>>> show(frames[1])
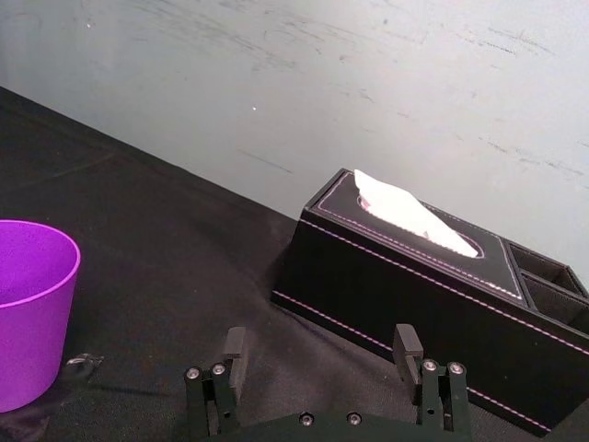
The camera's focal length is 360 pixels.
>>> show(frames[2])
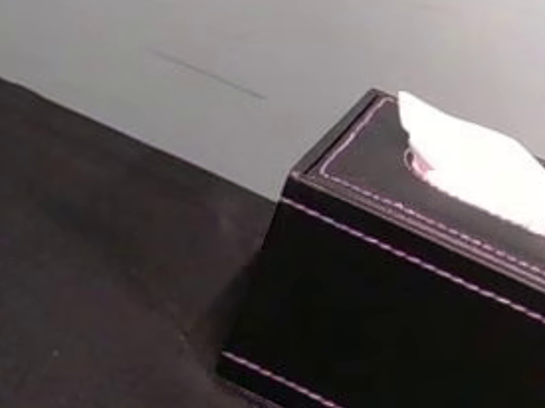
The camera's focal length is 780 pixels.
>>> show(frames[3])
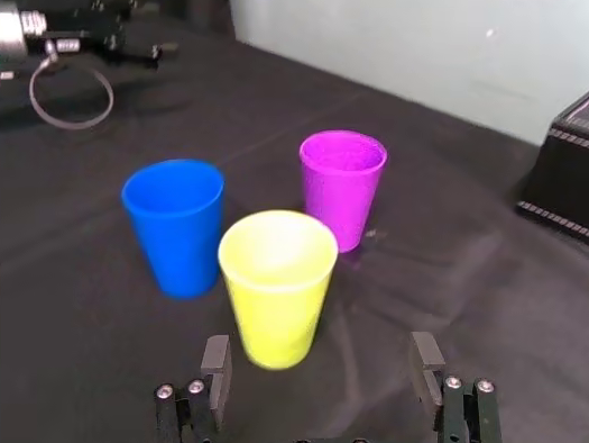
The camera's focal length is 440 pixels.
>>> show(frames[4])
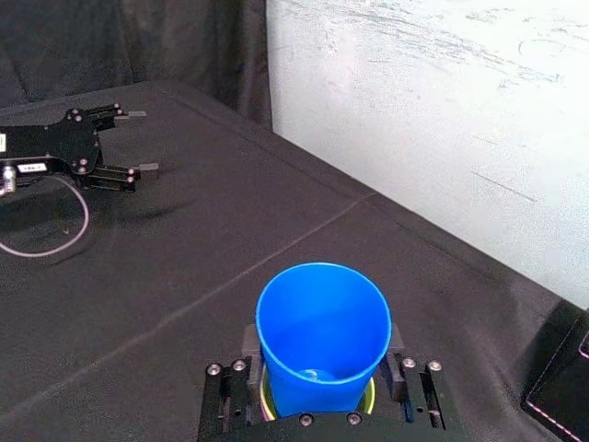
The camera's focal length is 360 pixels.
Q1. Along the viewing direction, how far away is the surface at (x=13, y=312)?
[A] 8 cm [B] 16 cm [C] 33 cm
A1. C

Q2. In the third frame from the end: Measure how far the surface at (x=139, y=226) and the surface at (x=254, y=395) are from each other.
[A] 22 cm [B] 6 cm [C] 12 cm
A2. C

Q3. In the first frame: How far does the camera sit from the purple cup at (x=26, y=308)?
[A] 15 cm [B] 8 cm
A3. A

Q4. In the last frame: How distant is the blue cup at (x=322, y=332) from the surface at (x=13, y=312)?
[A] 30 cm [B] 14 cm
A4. A

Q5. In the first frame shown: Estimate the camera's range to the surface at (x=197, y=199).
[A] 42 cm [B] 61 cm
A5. A

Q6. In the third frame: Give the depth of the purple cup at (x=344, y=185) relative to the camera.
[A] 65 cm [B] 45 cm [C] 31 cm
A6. C

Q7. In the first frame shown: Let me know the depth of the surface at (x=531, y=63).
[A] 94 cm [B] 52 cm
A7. B

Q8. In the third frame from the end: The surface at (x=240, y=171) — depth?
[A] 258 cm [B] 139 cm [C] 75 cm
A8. C

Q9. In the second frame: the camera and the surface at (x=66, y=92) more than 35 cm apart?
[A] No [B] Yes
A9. B

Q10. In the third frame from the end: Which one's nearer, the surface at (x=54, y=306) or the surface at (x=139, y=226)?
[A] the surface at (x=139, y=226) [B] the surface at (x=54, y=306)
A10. B

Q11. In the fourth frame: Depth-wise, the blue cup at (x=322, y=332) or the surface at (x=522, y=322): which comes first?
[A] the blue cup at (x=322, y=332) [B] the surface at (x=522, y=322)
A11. A

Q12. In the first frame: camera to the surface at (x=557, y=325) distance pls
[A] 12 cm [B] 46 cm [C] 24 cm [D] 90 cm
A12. C

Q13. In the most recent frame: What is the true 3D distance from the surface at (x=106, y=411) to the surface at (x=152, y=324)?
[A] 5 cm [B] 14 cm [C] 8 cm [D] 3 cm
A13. C

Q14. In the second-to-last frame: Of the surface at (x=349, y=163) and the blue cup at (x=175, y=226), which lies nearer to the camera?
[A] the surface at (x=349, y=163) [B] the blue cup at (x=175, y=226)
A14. B

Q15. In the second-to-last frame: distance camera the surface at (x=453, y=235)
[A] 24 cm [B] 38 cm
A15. B

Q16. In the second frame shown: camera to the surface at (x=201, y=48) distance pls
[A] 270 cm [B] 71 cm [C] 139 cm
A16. B

